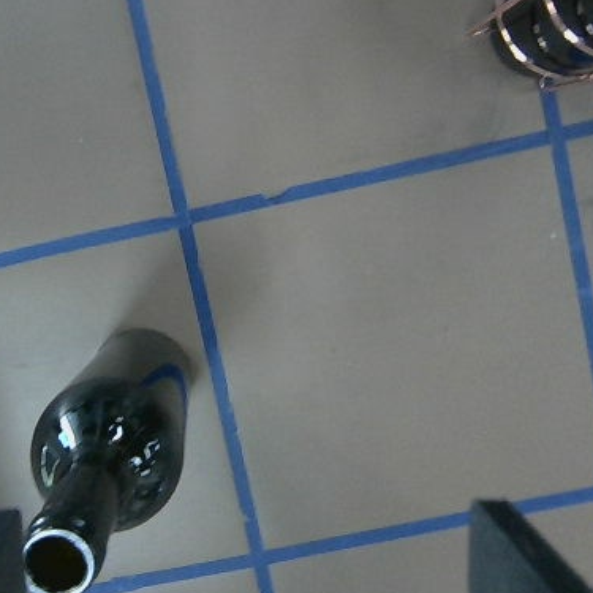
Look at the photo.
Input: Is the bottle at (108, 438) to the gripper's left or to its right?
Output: left
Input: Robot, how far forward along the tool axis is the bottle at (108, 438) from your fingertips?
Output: 160 millimeters
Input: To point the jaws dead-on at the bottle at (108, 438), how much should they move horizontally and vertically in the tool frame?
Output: left: 47 millimeters and down: 40 millimeters
